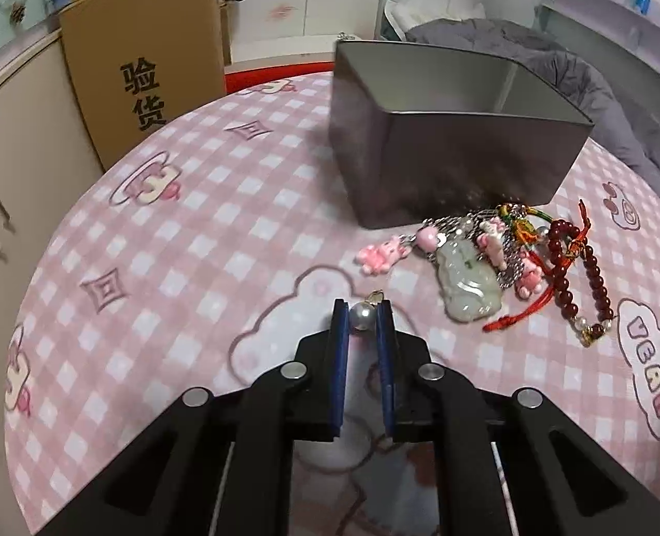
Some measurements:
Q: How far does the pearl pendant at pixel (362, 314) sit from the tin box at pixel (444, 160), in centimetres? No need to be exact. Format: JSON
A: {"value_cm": 8}
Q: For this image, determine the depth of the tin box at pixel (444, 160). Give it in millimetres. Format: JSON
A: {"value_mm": 130}
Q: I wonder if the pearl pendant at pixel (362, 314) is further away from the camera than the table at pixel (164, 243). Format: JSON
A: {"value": false}
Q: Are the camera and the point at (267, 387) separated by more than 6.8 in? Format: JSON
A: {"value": false}
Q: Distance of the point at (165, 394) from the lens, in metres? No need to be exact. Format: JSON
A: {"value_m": 0.11}
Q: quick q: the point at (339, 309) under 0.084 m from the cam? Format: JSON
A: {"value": false}
